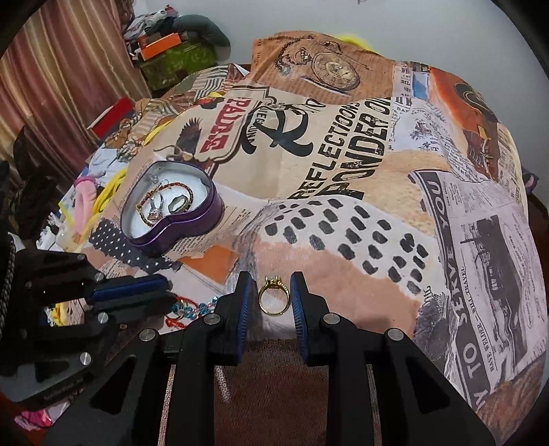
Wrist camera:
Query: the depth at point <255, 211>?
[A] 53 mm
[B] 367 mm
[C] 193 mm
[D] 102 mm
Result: C
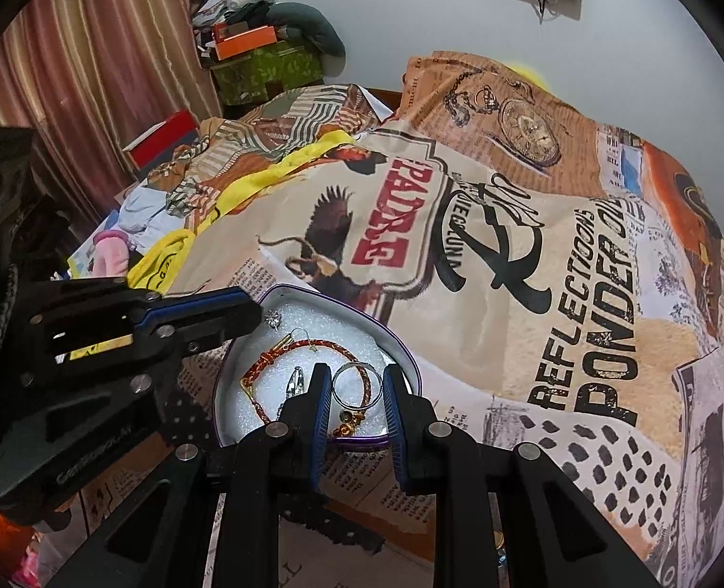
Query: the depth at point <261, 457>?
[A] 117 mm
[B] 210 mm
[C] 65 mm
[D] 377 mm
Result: C
